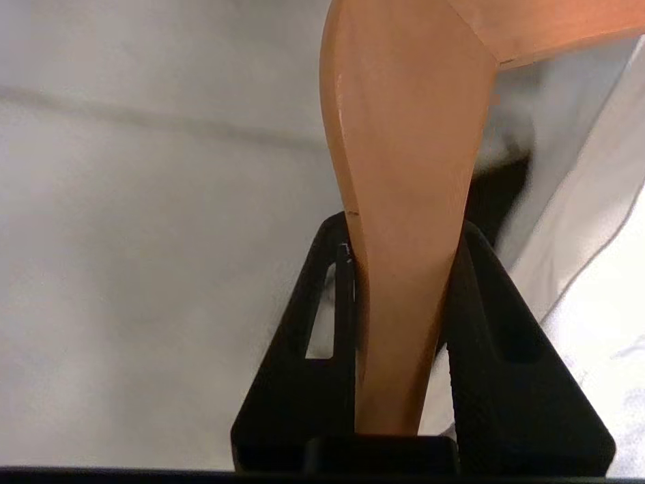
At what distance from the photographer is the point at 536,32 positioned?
130mm

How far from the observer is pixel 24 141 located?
0.648 metres

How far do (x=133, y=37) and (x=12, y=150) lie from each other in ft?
0.760

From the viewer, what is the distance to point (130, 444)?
2.310 feet

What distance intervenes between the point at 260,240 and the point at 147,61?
0.284 metres

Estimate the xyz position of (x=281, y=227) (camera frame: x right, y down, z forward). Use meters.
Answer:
(-0.056, -0.021, 0.649)

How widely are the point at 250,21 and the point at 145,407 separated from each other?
1.900 ft

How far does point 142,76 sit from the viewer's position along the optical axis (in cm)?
62.7

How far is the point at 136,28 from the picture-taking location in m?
0.614

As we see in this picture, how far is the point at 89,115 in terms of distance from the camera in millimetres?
639

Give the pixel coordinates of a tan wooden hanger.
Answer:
(409, 132)

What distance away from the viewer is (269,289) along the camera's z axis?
663mm

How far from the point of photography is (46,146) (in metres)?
0.648

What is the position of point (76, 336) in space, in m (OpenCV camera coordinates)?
(-0.359, 0.139, 0.684)

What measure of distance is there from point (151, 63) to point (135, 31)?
44mm
